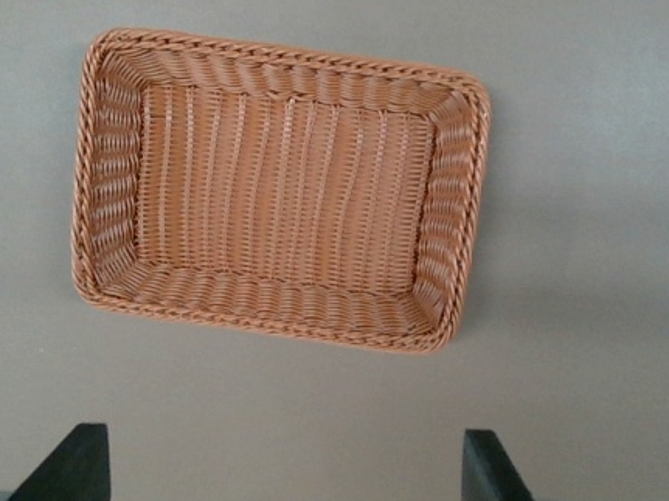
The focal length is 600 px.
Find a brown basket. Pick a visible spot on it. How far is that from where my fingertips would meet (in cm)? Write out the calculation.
Where the fingertips would meet: pixel (286, 461), depth ≈ 16.4 cm
Brown basket: pixel (269, 188), depth ≈ 57.0 cm
Forward = object depth − fingertip depth = 57.0 − 16.4 = 40.6 cm
Right of the fingertips ≈ -4.2 cm
Down from the fingertips ≈ -10.6 cm
Total distance = √(forward² + right² + down²) = √(40.6² + (-4.2)² + (-10.6)²) = 42.2 cm
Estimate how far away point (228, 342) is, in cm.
59.8
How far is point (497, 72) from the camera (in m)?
0.553
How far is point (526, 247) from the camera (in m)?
0.576
